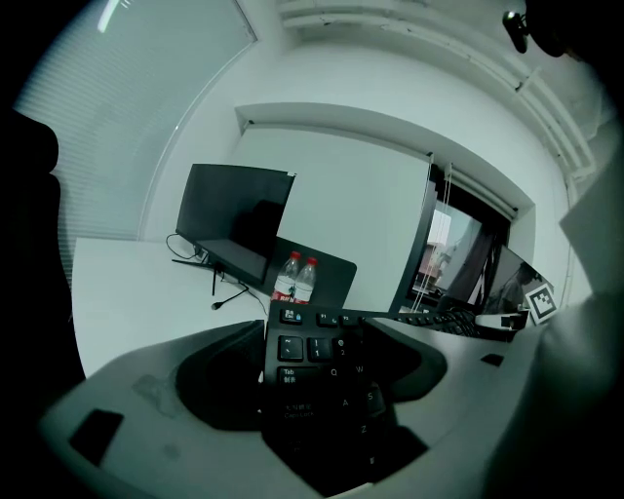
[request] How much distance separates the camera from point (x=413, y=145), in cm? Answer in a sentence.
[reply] From the viewpoint of this photo, point (x=413, y=145) is 63.8 cm away.
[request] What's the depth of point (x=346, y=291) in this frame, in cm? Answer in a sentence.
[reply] In camera coordinates, point (x=346, y=291) has a depth of 50.3 cm.
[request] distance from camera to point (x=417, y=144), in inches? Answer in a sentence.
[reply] Measured from the camera, point (x=417, y=144) is 24.3 in away.
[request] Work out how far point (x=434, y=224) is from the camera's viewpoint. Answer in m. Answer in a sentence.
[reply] The range from the camera to point (x=434, y=224) is 0.765 m.
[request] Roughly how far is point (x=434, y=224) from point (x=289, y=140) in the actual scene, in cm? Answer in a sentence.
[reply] The 3D distance between point (x=434, y=224) and point (x=289, y=140) comes to 104.1 cm.
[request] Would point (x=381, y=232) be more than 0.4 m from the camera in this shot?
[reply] yep
